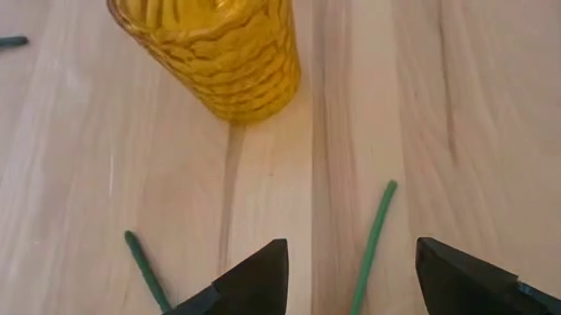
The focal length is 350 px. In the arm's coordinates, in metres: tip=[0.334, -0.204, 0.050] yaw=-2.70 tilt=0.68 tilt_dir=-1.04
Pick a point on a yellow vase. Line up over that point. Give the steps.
Yellow vase: pixel (213, 53)
Where the gripper would land: (349, 278)
Error right in the image ≈ -0.050 m
Error up in the image ≈ 0.079 m
Image right, in the arm's axes = (cos(yaw), sin(yaw)) = (cos(-2.70), sin(-2.70)) = (-0.904, -0.427)
Image up, in the arm's axes = (-sin(yaw), cos(yaw)) = (0.427, -0.904)
Move = error right × image right + error up × image up = -0.050 × (-0.904, -0.427) + 0.079 × (0.427, -0.904) = (0.079, -0.050) m
Goal = tip + move = (0.334, -0.204) + (0.079, -0.050) = (0.413, -0.254) m
Distance to move = √(0.079² + (-0.050)²) = 0.093 m
Lined up already (within 0.02 m)? 0.093 ≥ 0.02, so no
